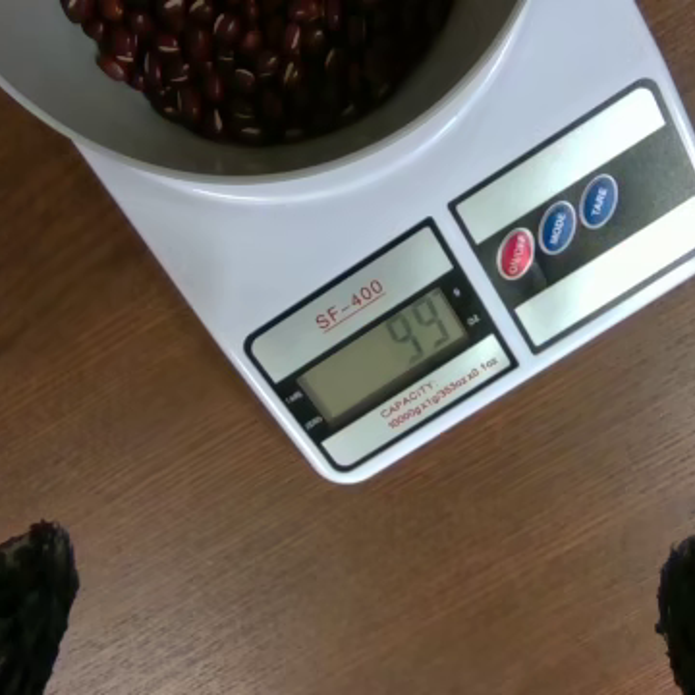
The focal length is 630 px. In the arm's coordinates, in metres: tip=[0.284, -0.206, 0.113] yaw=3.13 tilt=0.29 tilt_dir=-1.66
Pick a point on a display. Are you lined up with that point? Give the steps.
Display: at (402, 344)
Where the gripper would land: (369, 400)
Offset right in the image ≈ 0.010 m
Offset up in the image ≈ 0.018 m
Image right, in the arm's axes = (cos(yaw), sin(yaw)) = (cos(3.13), sin(3.13)) = (-1.000, 0.012)
Image up, in the arm's axes = (-sin(yaw), cos(yaw)) = (-0.012, -1.000)
Move = offset right · image right + offset up · image up = 0.010 · (-1.000, 0.012) + 0.018 · (-0.012, -1.000) = (-0.010, -0.018) m
Target = tip + move = (0.284, -0.206) + (-0.010, -0.018) = (0.274, -0.224) m
Distance to move = √((-0.010)² + (-0.018)²) = 0.021 m
Lined up (within 0.02 m)? 0.021 ≥ 0.02, so no
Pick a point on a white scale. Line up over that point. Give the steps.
White scale: at (398, 273)
Where the gripper would land: (369, 400)
Offset right in the image ≈ 0.009 m
Offset up in the image ≈ 0.040 m
Image right, in the arm's axes = (cos(yaw), sin(yaw)) = (cos(3.13), sin(3.13)) = (-1.000, 0.012)
Image up, in the arm's axes = (-sin(yaw), cos(yaw)) = (-0.012, -1.000)
Move = offset right · image right + offset up · image up = 0.009 · (-1.000, 0.012) + 0.040 · (-0.012, -1.000) = (-0.009, -0.040) m
Target = tip + move = (0.284, -0.206) + (-0.009, -0.040) = (0.275, -0.246) m
Distance to move = √((-0.009)² + (-0.040)²) = 0.041 m
Lined up before the move (within 0.02 m)? 0.041 ≥ 0.02, so no
